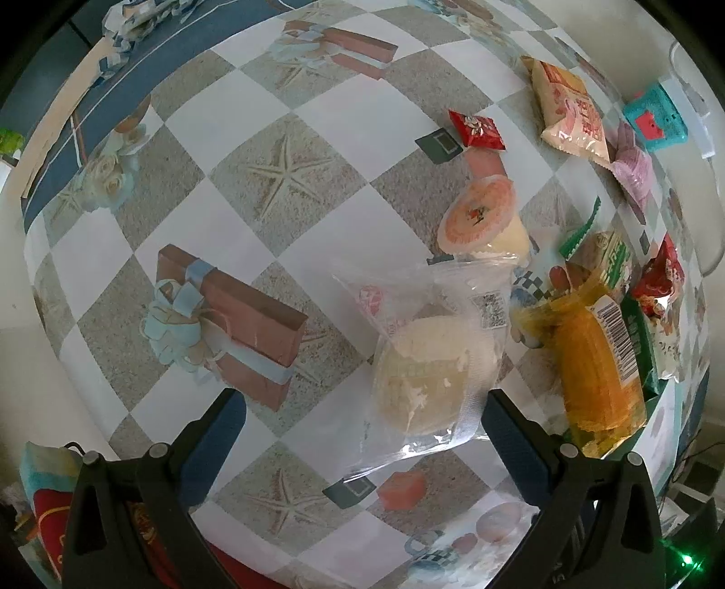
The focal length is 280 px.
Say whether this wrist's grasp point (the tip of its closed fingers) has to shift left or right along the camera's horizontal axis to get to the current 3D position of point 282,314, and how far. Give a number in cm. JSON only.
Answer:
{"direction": "left", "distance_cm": 3.7}

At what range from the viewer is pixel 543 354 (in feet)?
0.482

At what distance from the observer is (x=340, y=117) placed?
0.128 m

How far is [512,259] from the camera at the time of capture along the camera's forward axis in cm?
11.0

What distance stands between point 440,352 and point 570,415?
101 millimetres

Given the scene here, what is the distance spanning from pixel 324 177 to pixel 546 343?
16.0cm

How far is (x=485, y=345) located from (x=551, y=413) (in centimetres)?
11.1

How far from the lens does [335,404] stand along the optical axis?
0.131 meters

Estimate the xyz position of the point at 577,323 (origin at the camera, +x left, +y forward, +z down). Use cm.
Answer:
(-11.0, 11.1, 0.6)

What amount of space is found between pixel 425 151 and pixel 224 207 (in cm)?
11.2

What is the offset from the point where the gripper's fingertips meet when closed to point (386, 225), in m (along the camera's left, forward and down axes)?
(-0.013, 0.002, -0.077)

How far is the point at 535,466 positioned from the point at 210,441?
101mm

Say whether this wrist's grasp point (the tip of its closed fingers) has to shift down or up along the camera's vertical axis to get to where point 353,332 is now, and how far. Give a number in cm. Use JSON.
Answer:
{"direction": "up", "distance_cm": 2.5}

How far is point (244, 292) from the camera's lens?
0.413 ft

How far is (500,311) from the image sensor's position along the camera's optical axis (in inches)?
4.08

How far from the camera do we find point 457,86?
0.135 meters

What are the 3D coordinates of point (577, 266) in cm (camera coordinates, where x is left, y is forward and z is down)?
(-14.9, 14.8, -3.1)

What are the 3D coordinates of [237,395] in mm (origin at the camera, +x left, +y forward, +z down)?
(49, 98, 33)

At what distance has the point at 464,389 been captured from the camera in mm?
99

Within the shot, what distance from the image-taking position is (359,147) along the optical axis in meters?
0.130

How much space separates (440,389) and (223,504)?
0.142 meters

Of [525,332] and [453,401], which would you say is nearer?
[453,401]

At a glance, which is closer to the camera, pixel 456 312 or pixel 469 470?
pixel 456 312

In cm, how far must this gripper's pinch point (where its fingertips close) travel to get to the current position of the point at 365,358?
1.3
